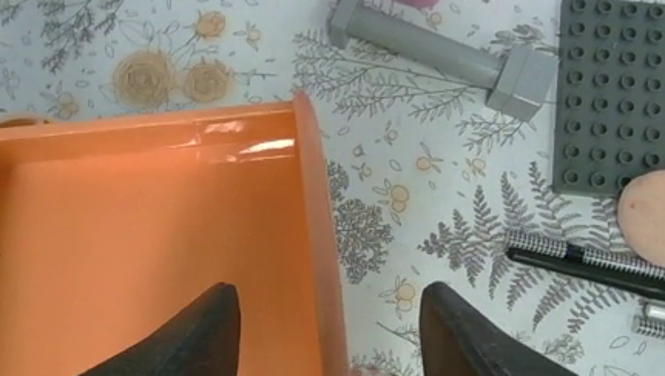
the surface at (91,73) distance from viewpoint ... 0.433 m
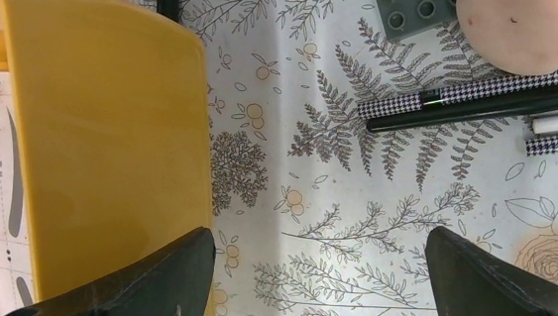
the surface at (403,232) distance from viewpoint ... 0.244 m
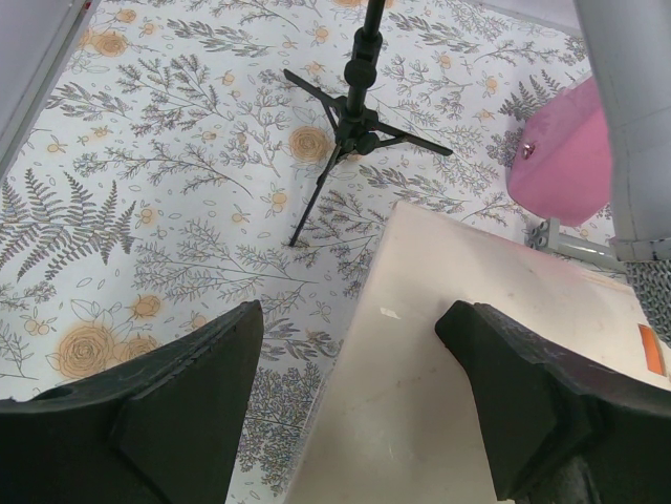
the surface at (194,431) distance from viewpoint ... 0.093 m
